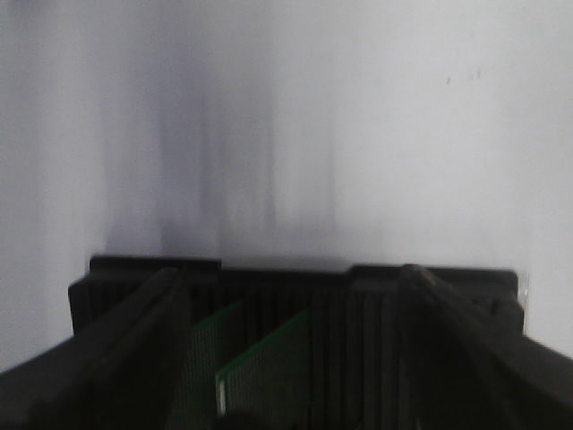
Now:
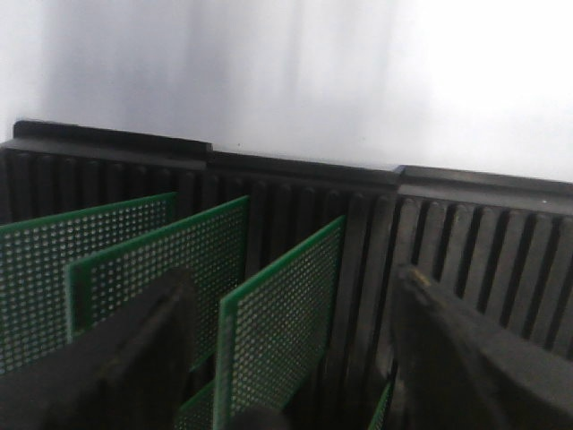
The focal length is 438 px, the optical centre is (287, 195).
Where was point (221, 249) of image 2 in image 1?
[227, 339]
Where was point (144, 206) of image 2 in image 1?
hidden
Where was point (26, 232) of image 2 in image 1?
hidden
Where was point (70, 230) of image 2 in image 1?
hidden
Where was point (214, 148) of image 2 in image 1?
[222, 265]
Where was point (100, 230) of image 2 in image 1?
hidden
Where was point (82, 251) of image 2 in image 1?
hidden
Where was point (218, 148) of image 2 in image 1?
[225, 265]
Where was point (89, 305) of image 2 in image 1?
hidden
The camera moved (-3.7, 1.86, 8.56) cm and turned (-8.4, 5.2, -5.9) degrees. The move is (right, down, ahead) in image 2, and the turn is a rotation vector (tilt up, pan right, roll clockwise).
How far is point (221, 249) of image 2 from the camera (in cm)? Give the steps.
In image 1: (227, 339)
Lens distortion: small
With the camera's turn undone = (227, 339) rotated by (8.4, -5.2, 5.9) degrees = (178, 264)
Parallax in x = 178 - 221 = -43 px
Pixels from centre = 178 - 287 = -109 px
Depth = (focal length × move right - pixels from centre × move ahead) / parallax = (438 × (-3.7) - (-109) × 8.56) / (-43) = (-1620.6 - (-933.04)) / (-43) = -687.56 / (-43) = 16.0 cm
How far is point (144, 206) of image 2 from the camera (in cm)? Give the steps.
In image 1: hidden, so can't triangulate
Estimated depth ≈ 15.9 cm
